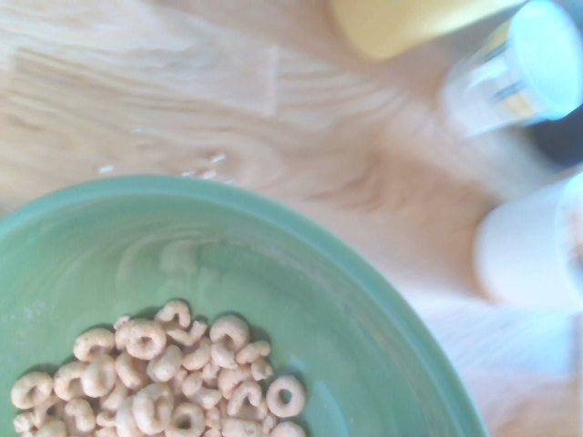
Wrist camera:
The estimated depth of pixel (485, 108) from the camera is 41.4 cm.
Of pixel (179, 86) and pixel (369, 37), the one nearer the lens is pixel (179, 86).
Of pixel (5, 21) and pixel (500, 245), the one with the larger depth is pixel (500, 245).
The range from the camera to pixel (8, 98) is 27.3 cm.
